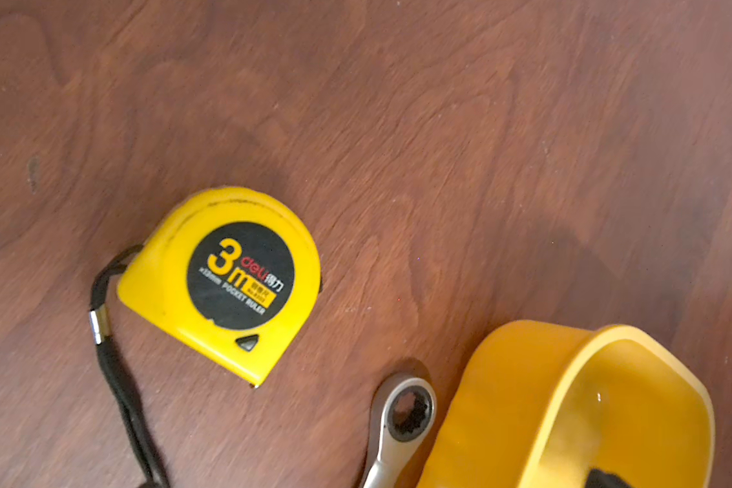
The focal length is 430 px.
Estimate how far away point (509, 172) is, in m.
0.24
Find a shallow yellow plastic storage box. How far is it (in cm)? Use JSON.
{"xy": [528, 412], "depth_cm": 17.2}
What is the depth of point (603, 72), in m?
0.28
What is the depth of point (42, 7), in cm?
13.3
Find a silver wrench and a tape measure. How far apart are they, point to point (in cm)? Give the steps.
Silver wrench: at (403, 406), depth ~ 21.5 cm
Tape measure: at (222, 277), depth ~ 14.2 cm
Offset across the image ~ 9.0 cm
Depth offset = 21.5 - 14.2 = 7.3 cm
Distance = sqrt(offset across the image**2 + depth offset**2) = sqrt(9.0**2 + 7.3**2) = 11.6 cm
